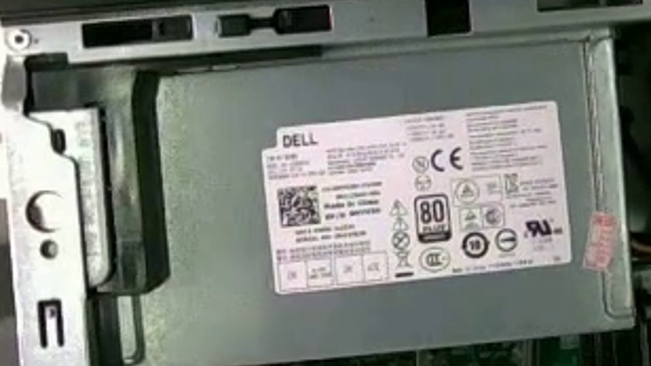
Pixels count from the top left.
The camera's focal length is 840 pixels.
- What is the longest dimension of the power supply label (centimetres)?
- About 7.7 cm
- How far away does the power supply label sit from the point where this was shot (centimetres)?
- About 21.7 cm
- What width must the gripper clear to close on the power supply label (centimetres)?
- About 4.2 cm
